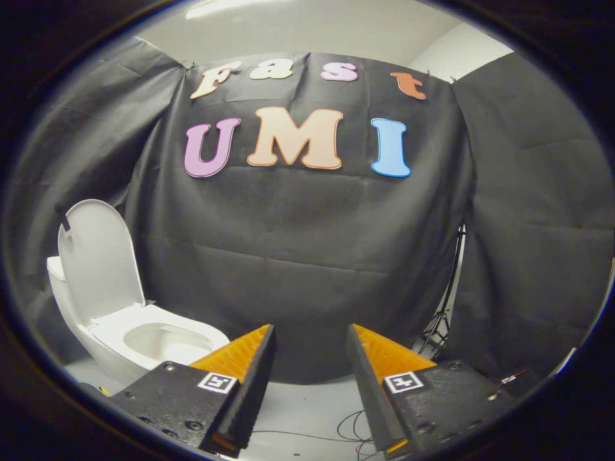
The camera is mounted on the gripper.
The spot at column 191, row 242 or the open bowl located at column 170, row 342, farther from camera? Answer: The spot at column 191, row 242
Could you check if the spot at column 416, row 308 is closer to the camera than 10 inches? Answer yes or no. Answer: No
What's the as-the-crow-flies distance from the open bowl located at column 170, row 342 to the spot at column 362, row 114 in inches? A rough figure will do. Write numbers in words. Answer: Fifty inches
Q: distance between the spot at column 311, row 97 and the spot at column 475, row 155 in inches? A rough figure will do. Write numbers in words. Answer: Thirty-four inches
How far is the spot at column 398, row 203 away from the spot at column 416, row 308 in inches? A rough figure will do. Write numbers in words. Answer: Twenty-three inches
